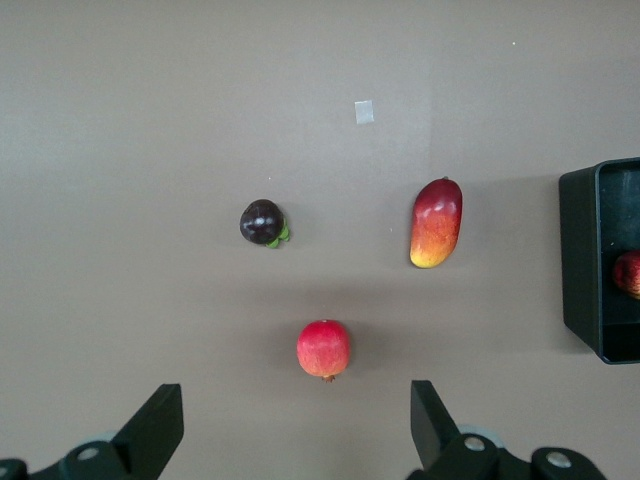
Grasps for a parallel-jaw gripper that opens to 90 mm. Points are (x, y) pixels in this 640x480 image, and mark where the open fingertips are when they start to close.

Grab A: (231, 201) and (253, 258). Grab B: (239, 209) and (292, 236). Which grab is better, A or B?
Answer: B

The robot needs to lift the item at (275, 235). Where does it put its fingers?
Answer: [[254, 193], [274, 252]]

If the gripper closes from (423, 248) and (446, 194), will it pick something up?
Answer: No

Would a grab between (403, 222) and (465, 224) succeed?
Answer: Yes

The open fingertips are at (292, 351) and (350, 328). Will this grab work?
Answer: Yes

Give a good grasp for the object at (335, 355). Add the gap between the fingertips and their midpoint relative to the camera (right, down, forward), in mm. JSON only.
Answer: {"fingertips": [[293, 340], [355, 354]], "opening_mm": 90, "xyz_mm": [1, 145, 548]}

